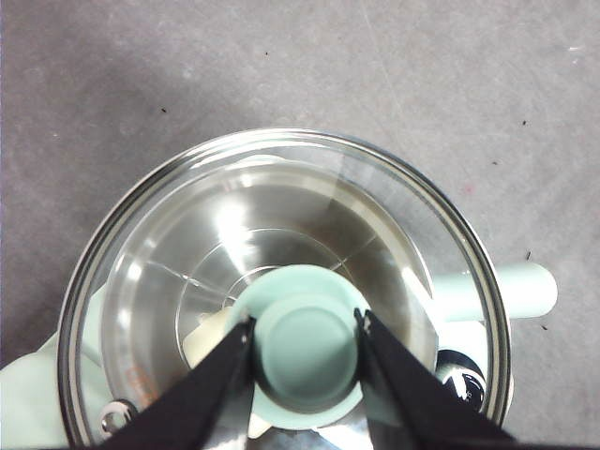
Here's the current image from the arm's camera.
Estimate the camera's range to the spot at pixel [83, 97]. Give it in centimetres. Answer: 35.2
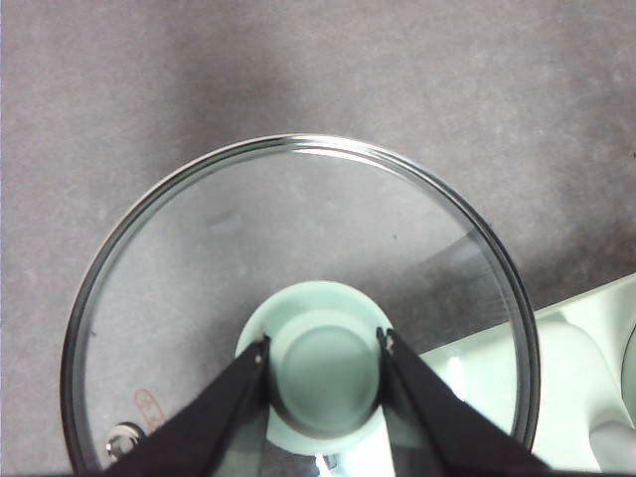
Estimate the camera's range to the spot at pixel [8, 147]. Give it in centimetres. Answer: 34.3
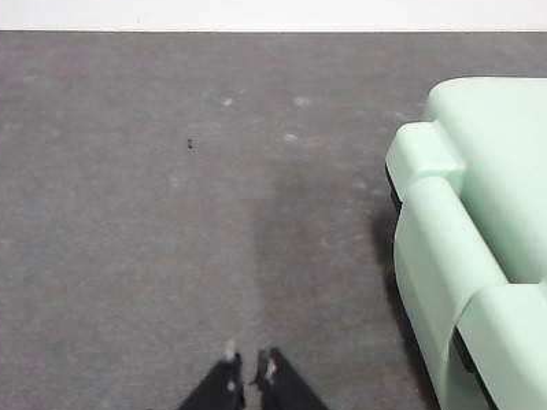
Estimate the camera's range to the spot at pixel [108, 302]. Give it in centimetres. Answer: 30.9
